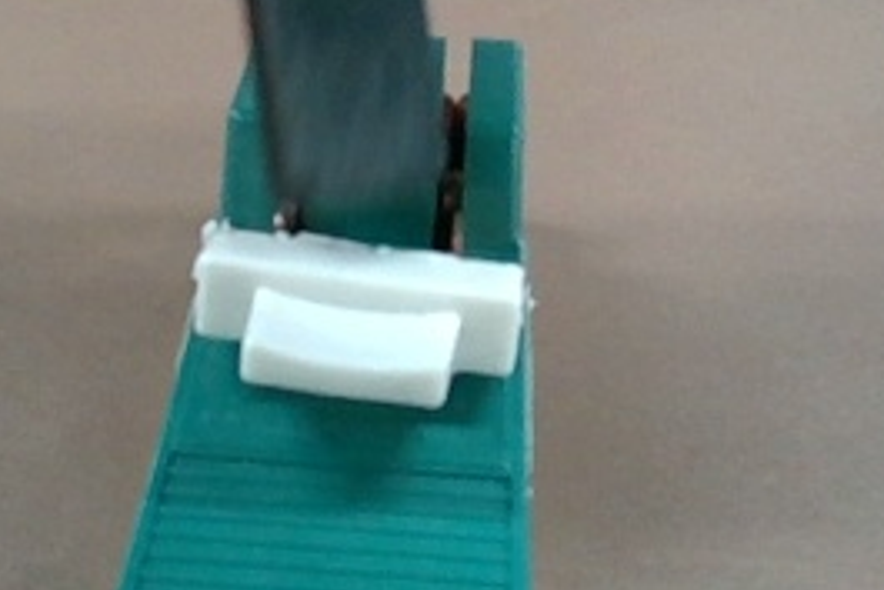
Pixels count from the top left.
The white lever — how wide is it in reality?
0.018 m
Please, the length of the white lever?
0.039 m
From where this photo was taken, how far away is the white lever?
0.153 m
